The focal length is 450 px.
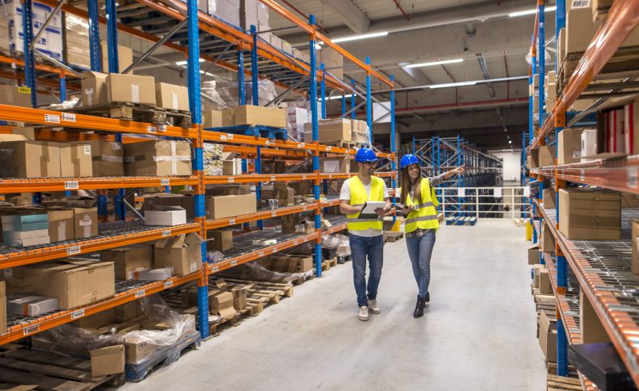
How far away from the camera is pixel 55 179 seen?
3561mm

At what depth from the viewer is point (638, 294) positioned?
1.85 meters

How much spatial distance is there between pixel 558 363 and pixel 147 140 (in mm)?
4250

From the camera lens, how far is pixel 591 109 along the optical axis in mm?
3824

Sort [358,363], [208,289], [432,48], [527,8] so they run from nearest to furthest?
[358,363], [208,289], [527,8], [432,48]

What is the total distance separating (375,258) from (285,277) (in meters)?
1.94

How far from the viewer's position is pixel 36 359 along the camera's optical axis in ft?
13.8

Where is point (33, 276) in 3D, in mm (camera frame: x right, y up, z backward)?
(-2388, -676, -3779)

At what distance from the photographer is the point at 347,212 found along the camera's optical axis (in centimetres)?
552

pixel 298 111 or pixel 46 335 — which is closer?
pixel 46 335

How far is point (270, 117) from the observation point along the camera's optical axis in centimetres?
643

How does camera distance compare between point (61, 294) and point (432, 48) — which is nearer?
point (61, 294)

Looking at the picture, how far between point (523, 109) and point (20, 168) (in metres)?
25.4

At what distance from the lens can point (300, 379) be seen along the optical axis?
4.05 meters

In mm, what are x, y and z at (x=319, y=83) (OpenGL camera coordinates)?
(13, 2959, -11845)

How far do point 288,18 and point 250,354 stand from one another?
5.15 m

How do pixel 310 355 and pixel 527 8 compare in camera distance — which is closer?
pixel 310 355

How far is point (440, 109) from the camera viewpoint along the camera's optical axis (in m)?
21.9

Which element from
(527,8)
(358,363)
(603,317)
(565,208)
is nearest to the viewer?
(603,317)

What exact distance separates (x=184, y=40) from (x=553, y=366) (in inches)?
269

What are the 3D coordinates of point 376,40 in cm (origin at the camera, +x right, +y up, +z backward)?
(175, 473, -1359)

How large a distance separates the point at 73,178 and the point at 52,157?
0.23 meters

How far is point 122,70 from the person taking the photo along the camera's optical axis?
7091 millimetres
